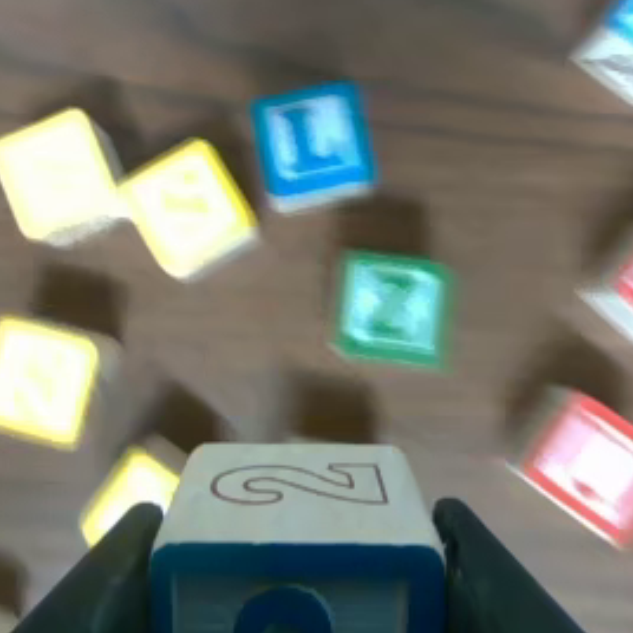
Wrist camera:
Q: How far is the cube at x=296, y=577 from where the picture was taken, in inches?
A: 3.0 inches
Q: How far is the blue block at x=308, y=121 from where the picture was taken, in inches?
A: 8.8 inches
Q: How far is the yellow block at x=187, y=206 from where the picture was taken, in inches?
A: 8.8 inches
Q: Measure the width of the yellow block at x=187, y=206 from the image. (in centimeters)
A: 3.0 centimeters
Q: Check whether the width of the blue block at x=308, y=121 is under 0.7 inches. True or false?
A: false
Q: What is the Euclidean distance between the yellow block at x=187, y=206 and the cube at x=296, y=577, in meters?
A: 0.159 meters
